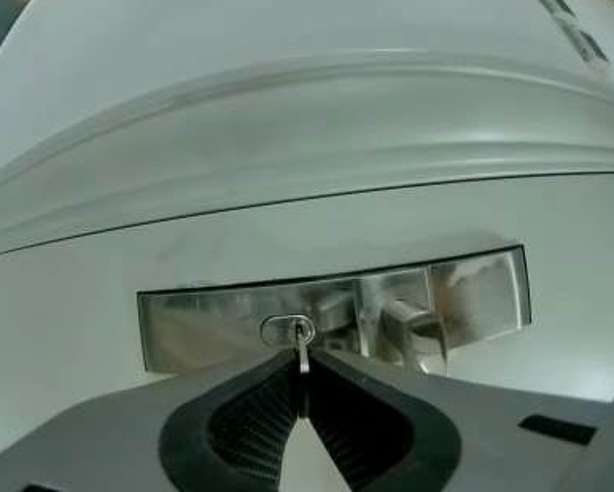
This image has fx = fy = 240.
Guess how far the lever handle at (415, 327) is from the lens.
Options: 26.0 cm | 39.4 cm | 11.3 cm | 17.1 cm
11.3 cm
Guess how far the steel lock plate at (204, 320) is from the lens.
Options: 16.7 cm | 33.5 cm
16.7 cm
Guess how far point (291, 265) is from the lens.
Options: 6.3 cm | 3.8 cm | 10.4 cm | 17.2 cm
17.2 cm
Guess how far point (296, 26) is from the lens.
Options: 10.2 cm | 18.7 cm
18.7 cm
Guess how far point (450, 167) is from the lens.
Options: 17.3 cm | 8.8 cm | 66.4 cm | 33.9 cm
17.3 cm
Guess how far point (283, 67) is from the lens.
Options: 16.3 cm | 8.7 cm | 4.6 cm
16.3 cm
